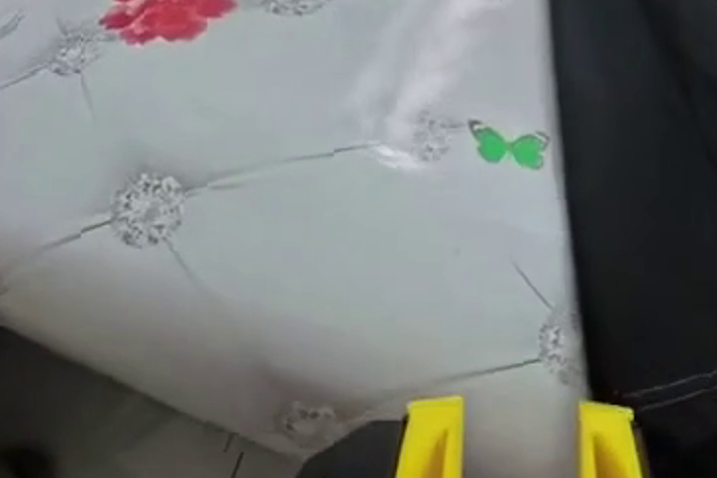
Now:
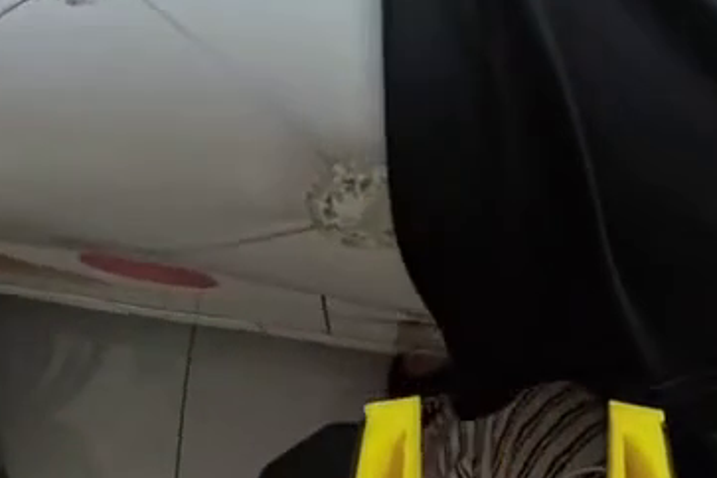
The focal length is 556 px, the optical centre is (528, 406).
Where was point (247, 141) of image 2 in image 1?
[233, 367]
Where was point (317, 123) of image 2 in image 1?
[278, 365]
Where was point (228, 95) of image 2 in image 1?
[221, 334]
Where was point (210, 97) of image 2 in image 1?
[209, 332]
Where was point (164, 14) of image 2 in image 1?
[183, 263]
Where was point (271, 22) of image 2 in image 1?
[253, 284]
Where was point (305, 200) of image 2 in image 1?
[271, 412]
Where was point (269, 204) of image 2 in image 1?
[248, 409]
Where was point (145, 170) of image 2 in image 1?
[167, 367]
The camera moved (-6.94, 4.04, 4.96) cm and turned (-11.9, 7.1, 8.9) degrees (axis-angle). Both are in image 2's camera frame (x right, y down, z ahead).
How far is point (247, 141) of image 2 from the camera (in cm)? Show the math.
In image 1: (233, 367)
Lens distortion: too large to triangulate
Estimated depth ≈ 14.0 cm
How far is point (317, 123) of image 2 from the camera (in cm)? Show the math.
In image 1: (278, 365)
Lens distortion: too large to triangulate
Estimated depth ≈ 14.1 cm
